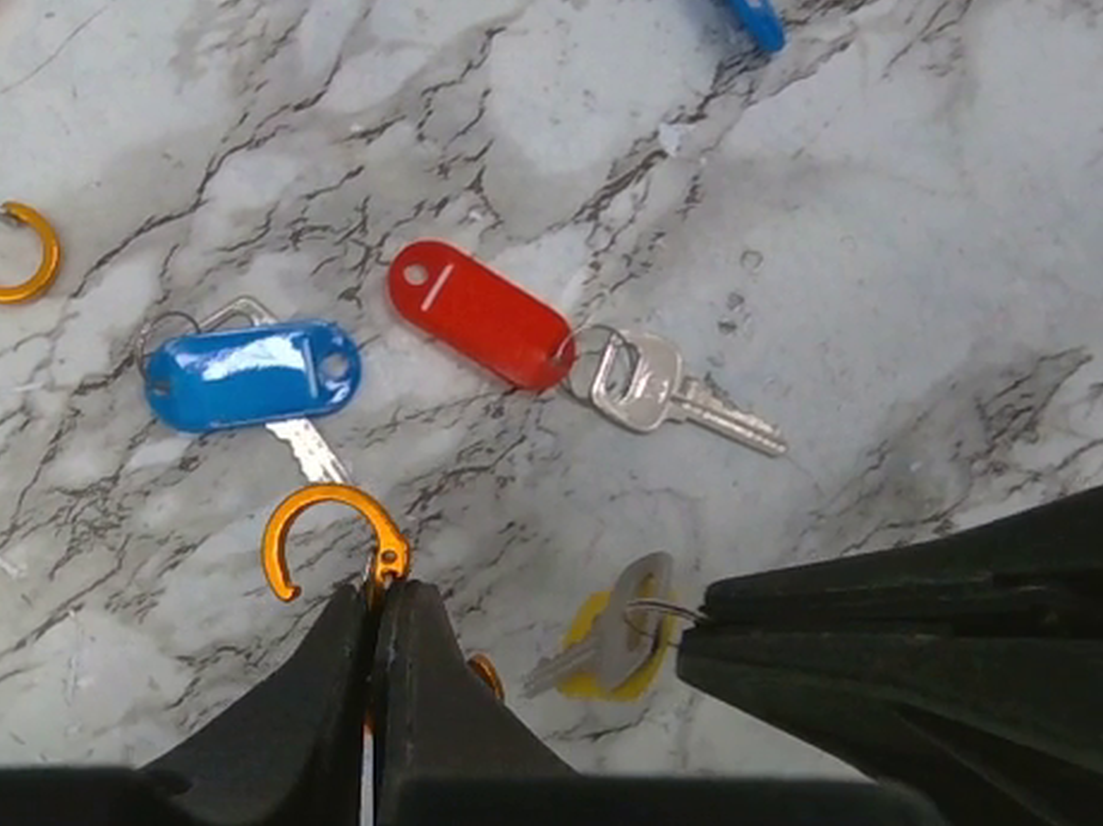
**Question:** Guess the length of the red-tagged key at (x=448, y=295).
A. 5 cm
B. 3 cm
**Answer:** A

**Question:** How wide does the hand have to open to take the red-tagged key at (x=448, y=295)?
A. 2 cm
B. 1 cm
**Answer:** A

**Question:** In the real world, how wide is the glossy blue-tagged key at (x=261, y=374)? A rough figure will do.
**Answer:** 2 cm

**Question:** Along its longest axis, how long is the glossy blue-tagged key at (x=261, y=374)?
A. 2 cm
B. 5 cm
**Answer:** B

